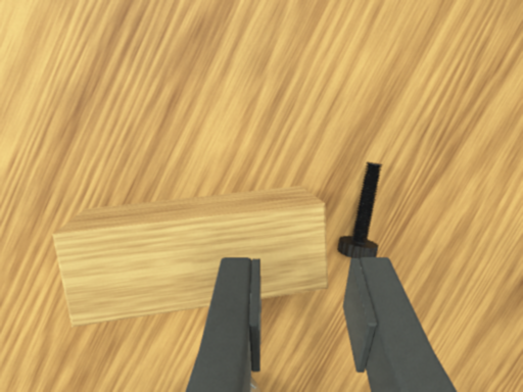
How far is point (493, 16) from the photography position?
8.92 inches

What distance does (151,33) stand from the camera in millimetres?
198

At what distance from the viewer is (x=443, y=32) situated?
223 millimetres

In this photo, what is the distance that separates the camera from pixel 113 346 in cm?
23.0

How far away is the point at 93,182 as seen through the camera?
208 mm

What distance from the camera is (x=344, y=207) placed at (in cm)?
23.6

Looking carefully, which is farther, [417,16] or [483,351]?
[483,351]

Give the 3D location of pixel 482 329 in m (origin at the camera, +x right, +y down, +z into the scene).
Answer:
(0.163, 0.099, 0.274)

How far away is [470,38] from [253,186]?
0.16 meters

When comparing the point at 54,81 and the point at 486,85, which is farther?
the point at 486,85

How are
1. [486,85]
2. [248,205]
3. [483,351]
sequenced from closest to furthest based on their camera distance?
1. [248,205]
2. [486,85]
3. [483,351]

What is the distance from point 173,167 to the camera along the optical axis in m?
0.21

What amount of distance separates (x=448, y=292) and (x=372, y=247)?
87mm

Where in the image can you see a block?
(188, 251)

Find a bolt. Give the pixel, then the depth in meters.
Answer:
(363, 219), 0.224 meters

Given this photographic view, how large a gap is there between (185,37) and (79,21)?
54 mm

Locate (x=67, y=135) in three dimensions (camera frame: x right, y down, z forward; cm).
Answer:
(-10.6, -3.3, 20.1)

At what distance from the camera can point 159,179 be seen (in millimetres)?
214

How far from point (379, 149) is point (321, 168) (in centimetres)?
3.8
